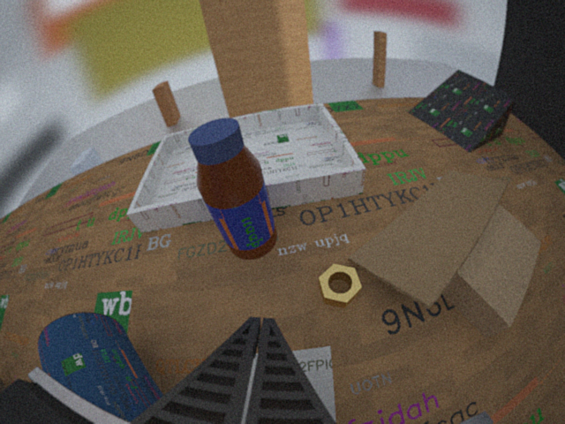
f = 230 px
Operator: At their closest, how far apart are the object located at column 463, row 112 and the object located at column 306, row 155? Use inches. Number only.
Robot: 6
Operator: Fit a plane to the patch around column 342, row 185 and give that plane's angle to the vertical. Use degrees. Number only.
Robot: 0
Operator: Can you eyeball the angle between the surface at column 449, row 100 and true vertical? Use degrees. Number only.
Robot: 63
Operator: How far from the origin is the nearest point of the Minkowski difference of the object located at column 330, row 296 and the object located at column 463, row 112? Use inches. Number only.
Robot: 10
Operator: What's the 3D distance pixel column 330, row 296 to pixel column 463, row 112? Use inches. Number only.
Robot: 14
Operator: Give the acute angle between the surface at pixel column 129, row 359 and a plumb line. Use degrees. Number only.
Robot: 5
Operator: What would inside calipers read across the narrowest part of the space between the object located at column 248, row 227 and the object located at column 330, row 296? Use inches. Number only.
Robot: 2
